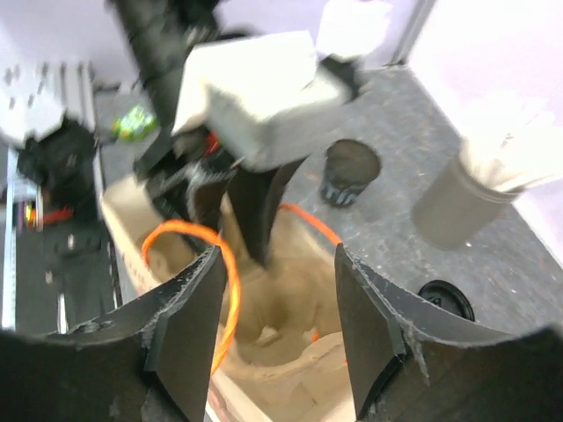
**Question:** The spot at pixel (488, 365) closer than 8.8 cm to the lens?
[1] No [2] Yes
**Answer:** [2] Yes

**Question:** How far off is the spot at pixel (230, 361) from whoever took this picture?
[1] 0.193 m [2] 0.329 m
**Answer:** [1] 0.193 m

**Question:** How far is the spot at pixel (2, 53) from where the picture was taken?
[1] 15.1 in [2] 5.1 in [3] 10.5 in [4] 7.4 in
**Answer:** [1] 15.1 in

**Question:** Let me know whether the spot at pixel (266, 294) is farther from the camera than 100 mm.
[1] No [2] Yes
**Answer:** [2] Yes

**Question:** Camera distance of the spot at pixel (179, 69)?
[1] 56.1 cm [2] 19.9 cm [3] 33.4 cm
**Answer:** [2] 19.9 cm

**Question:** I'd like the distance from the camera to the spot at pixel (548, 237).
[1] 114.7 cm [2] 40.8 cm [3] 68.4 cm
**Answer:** [3] 68.4 cm

